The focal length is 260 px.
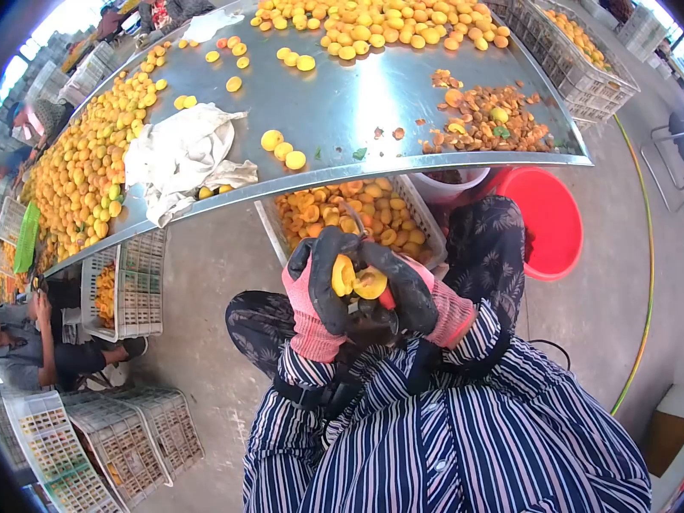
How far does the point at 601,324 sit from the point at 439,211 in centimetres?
96.6

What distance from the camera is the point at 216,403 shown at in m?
0.85

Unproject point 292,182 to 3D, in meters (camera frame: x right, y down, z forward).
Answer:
(-0.086, -0.128, 0.439)

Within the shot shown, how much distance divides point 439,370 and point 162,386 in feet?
3.80

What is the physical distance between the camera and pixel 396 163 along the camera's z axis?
43.2 centimetres

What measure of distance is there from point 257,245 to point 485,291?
77.0 cm

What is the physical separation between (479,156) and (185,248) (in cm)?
106.5

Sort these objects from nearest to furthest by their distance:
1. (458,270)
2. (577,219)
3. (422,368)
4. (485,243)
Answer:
(422,368)
(485,243)
(458,270)
(577,219)

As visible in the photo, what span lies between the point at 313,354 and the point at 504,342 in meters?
0.22

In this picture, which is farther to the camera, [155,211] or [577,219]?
[577,219]

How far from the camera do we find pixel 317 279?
0.836 ft

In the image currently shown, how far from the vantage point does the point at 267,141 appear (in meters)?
0.48

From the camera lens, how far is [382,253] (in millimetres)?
284

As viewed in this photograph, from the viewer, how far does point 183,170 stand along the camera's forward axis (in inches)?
18.37

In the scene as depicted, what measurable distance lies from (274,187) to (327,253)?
0.24 meters

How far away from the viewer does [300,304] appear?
26.5cm

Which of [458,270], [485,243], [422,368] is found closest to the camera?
[422,368]

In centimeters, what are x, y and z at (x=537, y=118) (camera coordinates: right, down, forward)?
(46.7, -34.5, 44.3)

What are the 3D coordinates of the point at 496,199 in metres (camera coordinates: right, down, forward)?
(0.263, -0.100, 0.388)

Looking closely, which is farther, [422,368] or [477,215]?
[477,215]

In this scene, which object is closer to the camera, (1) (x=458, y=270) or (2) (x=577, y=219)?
(1) (x=458, y=270)

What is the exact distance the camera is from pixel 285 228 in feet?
2.46

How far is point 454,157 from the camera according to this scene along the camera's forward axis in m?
0.41
